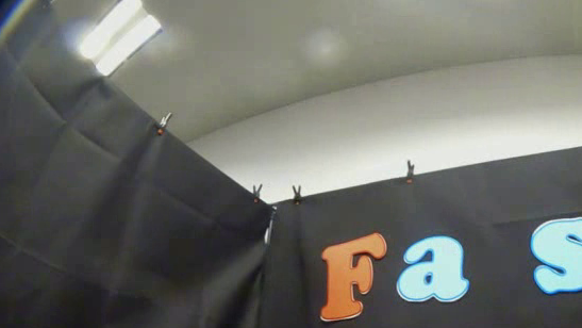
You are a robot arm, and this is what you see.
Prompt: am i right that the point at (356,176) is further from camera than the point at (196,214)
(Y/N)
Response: Y.

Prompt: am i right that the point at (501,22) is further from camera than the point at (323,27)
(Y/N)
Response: N.

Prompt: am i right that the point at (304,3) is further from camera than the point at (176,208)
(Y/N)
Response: Y.

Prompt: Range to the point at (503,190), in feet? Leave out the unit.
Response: 2.8

